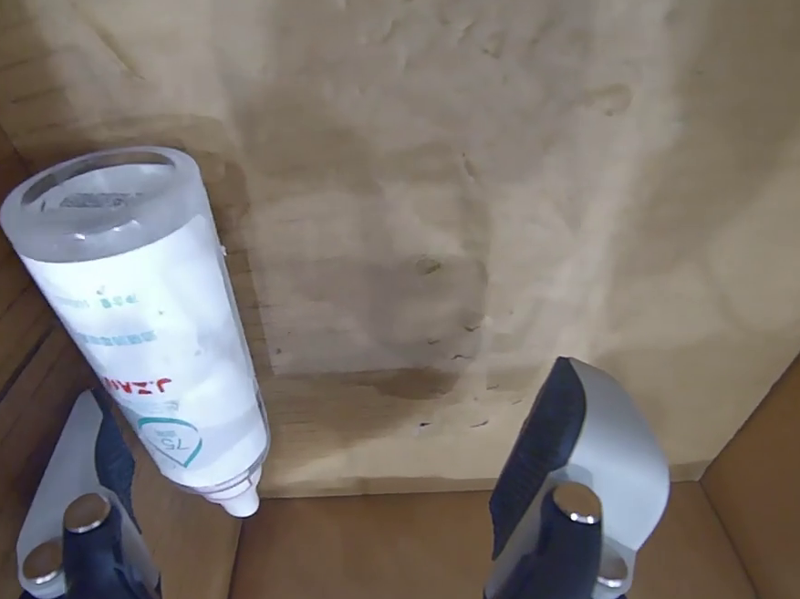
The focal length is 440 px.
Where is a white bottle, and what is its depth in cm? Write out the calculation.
Position in the image: (137, 322)
Endpoints: (95, 373), (232, 290)
Span in the image = sqrt((232 - 95)^2 + (373 - 290)^2) = 160 px
Real span ≈ 4.0 cm
Distance from the camera = focal length * real span / span in the image = 440 * 4.0 / 160 = 11.0 cm
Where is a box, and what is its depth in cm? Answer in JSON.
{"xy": [502, 93], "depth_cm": 10.0}
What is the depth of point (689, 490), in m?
0.205
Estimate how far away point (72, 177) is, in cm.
10.4
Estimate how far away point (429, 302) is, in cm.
14.3
